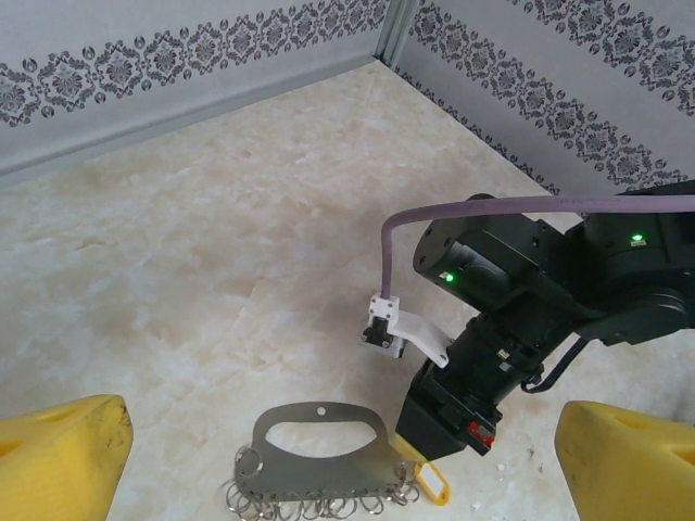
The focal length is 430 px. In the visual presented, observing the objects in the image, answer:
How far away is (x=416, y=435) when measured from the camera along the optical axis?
34.5cm

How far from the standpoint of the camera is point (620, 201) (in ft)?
0.644

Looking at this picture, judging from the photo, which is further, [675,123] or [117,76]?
[675,123]

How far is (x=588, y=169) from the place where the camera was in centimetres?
69.8

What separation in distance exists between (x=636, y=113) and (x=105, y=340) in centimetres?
74.5

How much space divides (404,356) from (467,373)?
14.5cm

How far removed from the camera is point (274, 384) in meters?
0.409

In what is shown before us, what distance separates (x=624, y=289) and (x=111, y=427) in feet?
0.847

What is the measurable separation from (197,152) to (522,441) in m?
0.512

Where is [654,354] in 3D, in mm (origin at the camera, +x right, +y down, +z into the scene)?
(403, 116, 542)

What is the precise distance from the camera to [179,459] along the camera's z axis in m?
0.354

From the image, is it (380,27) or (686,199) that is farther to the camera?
(380,27)

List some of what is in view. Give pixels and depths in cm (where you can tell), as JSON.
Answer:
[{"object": "keyring", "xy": [314, 468]}, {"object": "small yellow tag", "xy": [432, 483], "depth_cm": 38.0}]

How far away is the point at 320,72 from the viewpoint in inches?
29.35

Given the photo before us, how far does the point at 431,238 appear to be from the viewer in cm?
30.6

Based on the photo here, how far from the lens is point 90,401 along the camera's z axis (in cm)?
8.7

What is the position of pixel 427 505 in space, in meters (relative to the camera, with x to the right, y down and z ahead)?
(0.078, 0.215, 0.378)
